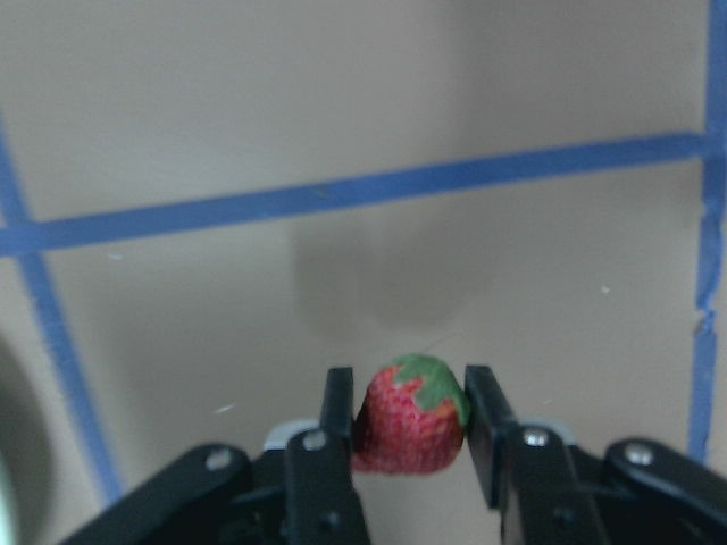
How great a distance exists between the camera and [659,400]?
200mm

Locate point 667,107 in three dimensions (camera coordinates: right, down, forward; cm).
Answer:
(9.5, -5.3, 17.1)

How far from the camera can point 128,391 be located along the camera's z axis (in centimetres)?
18.1

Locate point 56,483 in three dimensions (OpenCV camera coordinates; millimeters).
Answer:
(-112, 75, 187)

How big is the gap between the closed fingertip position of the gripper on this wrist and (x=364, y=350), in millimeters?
30

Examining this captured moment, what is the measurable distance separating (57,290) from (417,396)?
120mm

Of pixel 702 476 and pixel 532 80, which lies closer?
pixel 702 476

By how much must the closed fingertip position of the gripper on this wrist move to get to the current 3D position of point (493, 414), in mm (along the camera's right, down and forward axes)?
(17, -5, -34)

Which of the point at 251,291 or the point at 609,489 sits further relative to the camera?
the point at 251,291

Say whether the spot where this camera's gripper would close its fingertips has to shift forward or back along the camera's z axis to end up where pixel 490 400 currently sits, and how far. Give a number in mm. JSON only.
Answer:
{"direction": "back", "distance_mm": 27}

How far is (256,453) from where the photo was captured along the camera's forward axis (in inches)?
7.58

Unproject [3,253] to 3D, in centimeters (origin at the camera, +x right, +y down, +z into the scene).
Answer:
(-11.5, -0.5, 16.5)

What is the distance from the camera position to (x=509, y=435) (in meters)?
0.115

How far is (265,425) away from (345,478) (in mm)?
106

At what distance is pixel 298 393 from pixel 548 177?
111 millimetres

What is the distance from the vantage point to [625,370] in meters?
0.193

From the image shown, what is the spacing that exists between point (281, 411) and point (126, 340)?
0.187 feet

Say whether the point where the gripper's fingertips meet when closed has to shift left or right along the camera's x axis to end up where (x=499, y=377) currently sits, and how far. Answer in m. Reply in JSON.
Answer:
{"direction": "right", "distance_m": 0.034}

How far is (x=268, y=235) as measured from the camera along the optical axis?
17.0 cm

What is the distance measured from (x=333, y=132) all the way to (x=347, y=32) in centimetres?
2.9

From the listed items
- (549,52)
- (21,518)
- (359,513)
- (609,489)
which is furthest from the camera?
(21,518)

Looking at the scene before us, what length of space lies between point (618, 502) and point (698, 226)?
0.121 meters

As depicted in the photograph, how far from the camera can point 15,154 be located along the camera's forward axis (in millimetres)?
157

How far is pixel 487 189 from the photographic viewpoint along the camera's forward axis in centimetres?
17.1

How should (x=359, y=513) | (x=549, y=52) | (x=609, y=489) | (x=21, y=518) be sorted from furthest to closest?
1. (x=21, y=518)
2. (x=549, y=52)
3. (x=609, y=489)
4. (x=359, y=513)

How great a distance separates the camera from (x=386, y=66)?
0.158 meters
